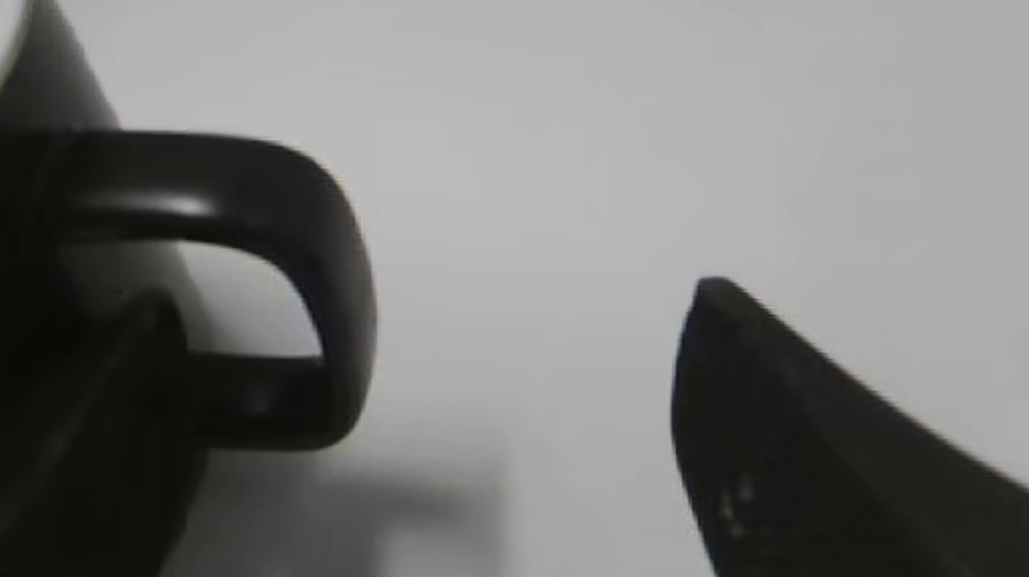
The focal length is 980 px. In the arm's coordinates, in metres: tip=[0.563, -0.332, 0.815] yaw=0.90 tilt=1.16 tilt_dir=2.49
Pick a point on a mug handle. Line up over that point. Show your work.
Mug handle: at (273, 299)
Spot straight below the gripper: (448, 505)
Offset right in the image ≈ -0.030 m
Offset up in the image ≈ 0.038 m
Image right, in the arm's axes = (cos(yaw), sin(yaw)) = (cos(0.90), sin(0.90)) = (0.622, 0.783)
Image up, in the arm's axes = (-sin(yaw), cos(yaw)) = (-0.783, 0.622)
Move = offset right * image right + offset up * image up = -0.030 * (0.622, 0.783) + 0.038 * (-0.783, 0.622) = (-0.048, 0.000) m
Goal = tip + move = (0.563, -0.332) + (-0.048, 0.000) = (0.515, -0.332) m
Length of the move = sqrt((-0.048)^2 + 0.000^2) = 0.048 m
Lined up already (within 0.02 m)? 0.048 >= 0.02, so no
